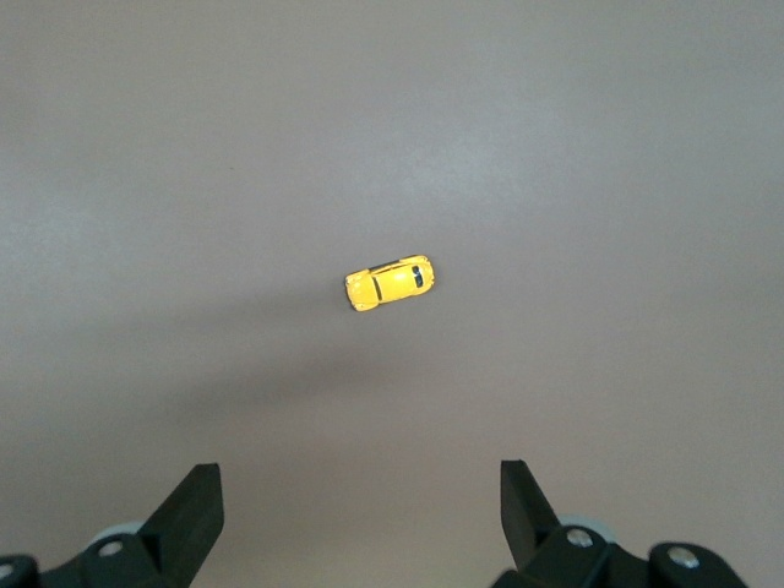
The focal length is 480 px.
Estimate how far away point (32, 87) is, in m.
0.547
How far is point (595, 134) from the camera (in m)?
0.570
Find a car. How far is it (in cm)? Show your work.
Location: (388, 282)
Opposite edges: (347, 296), (433, 269)
Apparent span = √((433 - 347)² + (296 - 269)²) = 90 px
Actual span ≈ 11.0 cm
Depth = focal length × actual span / apparent span = 480 × 11.0 / 90 = 58.7 cm
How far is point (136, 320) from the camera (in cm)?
58.8
